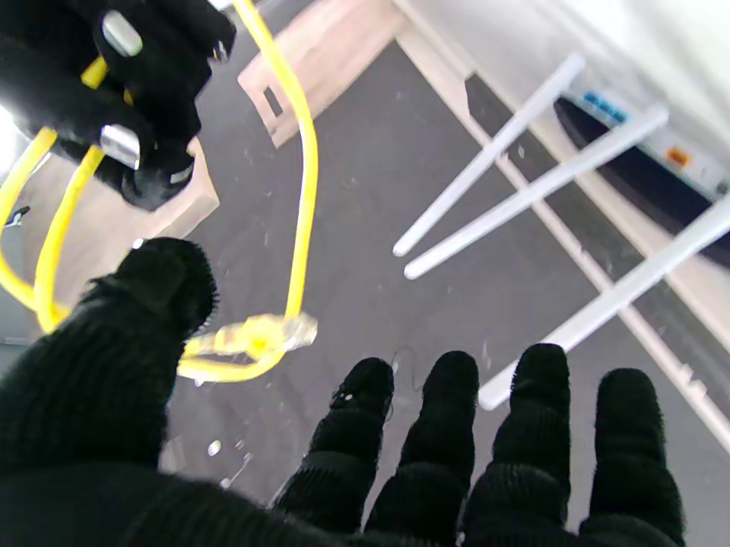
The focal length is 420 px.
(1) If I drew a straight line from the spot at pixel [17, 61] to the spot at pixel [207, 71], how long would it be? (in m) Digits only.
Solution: 0.069
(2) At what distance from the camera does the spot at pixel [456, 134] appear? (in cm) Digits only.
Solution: 59.3
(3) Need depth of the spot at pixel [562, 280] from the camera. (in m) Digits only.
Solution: 0.485
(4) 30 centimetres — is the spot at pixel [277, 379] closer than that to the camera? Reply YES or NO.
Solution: NO.
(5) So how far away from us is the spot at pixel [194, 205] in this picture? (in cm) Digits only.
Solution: 79.8
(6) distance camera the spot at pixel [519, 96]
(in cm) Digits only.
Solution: 49.8
